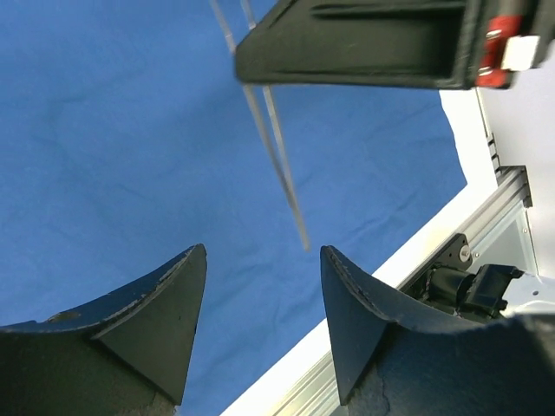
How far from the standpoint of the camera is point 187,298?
4.62 inches

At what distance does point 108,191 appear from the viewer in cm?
31.9

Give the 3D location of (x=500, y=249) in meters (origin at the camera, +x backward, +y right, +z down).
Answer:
(-0.664, 0.443, 0.073)

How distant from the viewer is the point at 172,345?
0.100 metres

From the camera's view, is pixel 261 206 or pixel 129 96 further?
pixel 261 206

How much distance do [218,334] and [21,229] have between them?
22.0 cm

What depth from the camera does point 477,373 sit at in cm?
4.0

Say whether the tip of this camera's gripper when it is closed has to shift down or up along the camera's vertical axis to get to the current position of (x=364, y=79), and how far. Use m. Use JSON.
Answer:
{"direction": "up", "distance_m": 0.064}

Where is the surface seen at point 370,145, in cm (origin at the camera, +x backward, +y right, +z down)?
(-46.4, 12.9, -9.1)

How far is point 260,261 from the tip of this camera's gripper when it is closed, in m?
0.257

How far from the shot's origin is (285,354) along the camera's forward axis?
0.438m

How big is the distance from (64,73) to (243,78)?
241 millimetres

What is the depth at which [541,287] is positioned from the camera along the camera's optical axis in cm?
39.7

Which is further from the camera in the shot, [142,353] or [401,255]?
[401,255]

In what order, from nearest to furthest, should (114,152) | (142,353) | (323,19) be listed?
1. (142,353)
2. (323,19)
3. (114,152)

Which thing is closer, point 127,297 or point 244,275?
point 127,297

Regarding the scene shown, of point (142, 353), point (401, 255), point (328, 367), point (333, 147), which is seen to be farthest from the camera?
point (401, 255)

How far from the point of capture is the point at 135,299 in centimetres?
8.6

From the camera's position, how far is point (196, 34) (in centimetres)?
34.1

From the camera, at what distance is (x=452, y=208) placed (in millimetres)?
574

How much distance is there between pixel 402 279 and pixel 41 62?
0.524 metres

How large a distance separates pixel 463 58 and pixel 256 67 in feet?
0.237

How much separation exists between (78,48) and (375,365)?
0.345 meters

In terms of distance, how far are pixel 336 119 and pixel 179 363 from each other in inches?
14.92

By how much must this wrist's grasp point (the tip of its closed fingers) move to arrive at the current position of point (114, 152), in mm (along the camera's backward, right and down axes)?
(-169, -146, -73)

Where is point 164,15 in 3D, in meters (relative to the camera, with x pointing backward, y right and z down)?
(-0.325, -0.107, -0.190)

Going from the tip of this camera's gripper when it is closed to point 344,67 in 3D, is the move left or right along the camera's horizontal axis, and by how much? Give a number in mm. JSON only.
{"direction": "right", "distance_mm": 31}
